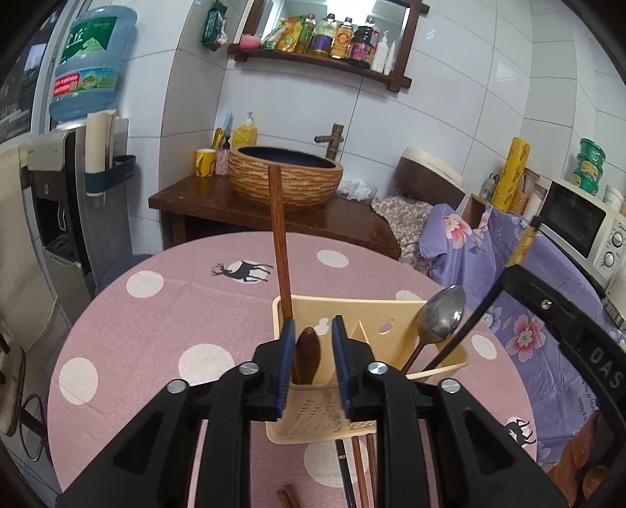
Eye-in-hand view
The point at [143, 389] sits 8 in from the camera.
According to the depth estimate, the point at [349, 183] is 38 in from the camera.
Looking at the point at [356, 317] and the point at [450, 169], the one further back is the point at [450, 169].
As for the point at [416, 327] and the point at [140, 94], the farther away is the point at [140, 94].
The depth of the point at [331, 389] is 4 in.
